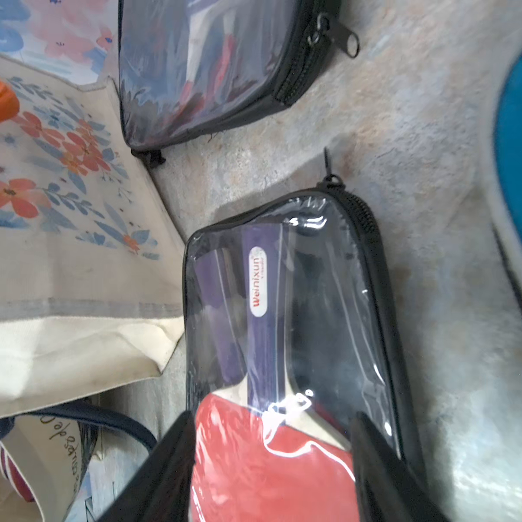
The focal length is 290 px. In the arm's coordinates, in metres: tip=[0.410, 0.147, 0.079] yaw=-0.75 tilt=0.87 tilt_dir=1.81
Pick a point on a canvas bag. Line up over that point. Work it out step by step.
Canvas bag: at (33, 243)
Going straight down, the gripper lands at: (360, 382)
Offset right in the image ≈ -0.204 m
Offset up in the image ≈ 0.057 m
Image right, in the arm's axes = (cos(yaw), sin(yaw)) = (cos(-0.75), sin(-0.75)) = (0.732, -0.682)
Image up, in the arm's axes = (-sin(yaw), cos(yaw)) = (0.682, 0.732)
Move = offset right × image right + offset up × image up = -0.204 × (0.732, -0.682) + 0.057 × (0.682, 0.732) = (-0.110, 0.181) m
New position = tip + move = (0.410, 0.147) + (-0.110, 0.181) = (0.300, 0.328) m
Length of the move = √((-0.110)² + 0.181²) = 0.212 m
Lined up before the move (within 0.02 m)? 0.212 ≥ 0.02, so no
